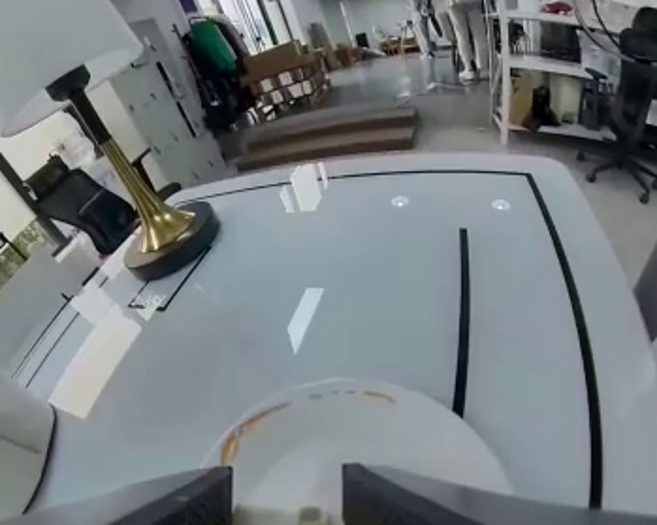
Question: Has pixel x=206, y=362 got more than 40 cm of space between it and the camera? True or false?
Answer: false

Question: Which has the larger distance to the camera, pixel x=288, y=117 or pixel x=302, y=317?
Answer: pixel x=288, y=117

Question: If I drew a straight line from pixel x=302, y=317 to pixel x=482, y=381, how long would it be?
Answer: 11.9 cm

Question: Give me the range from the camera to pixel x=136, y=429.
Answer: 14.6 cm

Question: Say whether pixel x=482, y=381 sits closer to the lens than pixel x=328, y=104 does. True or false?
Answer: true

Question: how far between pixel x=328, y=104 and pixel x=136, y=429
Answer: 368.4 cm

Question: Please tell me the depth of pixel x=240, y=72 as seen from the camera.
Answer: 331.8 cm

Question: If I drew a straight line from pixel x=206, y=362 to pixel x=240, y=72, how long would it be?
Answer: 413.5 cm

